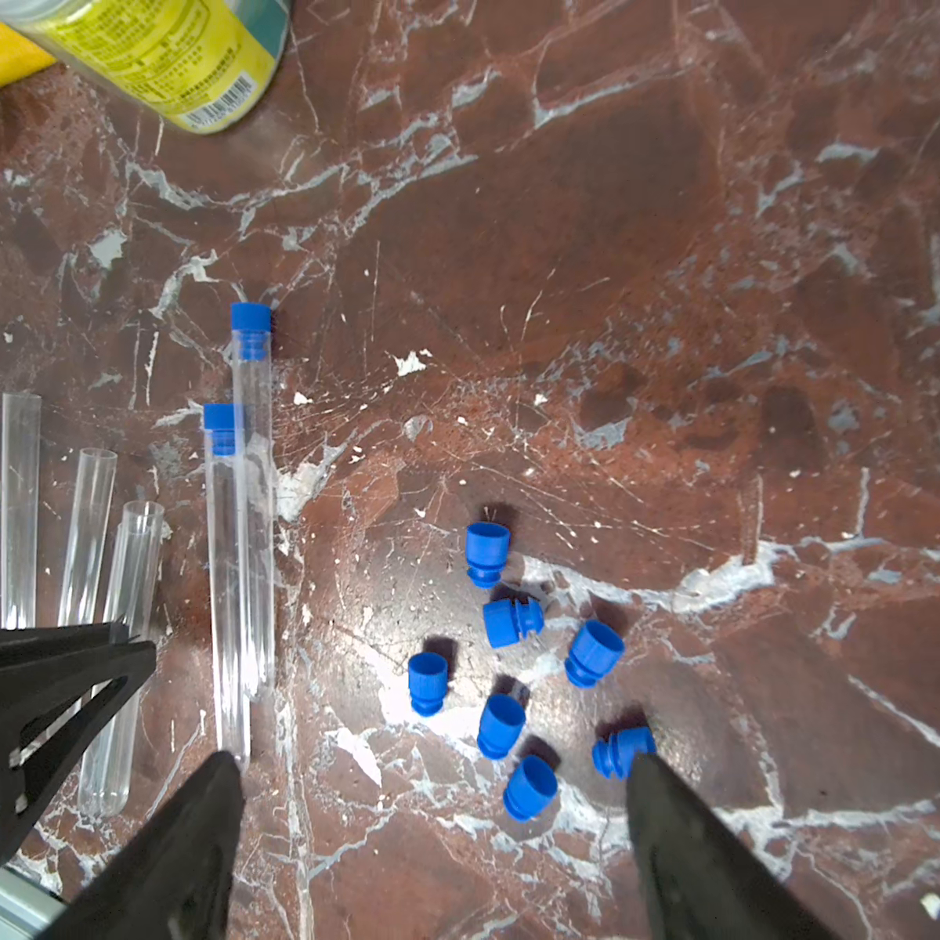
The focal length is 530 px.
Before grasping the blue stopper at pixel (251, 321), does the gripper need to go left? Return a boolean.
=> true
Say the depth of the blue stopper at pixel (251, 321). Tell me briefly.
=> 0.212 m, roughly.
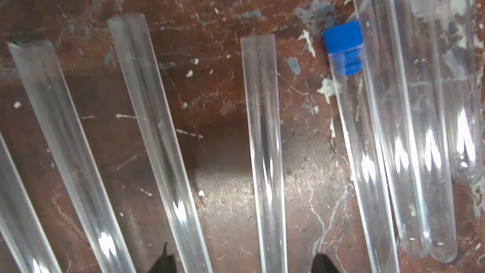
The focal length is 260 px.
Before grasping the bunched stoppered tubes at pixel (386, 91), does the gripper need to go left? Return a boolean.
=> false
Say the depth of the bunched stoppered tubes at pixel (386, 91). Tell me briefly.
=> 0.127 m, roughly.
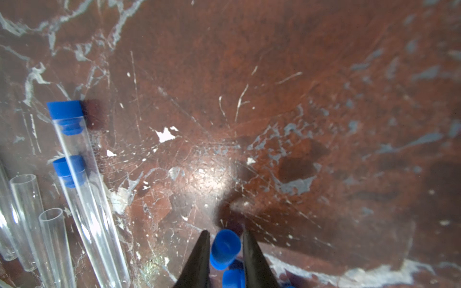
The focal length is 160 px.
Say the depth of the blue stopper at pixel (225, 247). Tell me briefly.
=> 0.096 m, roughly.
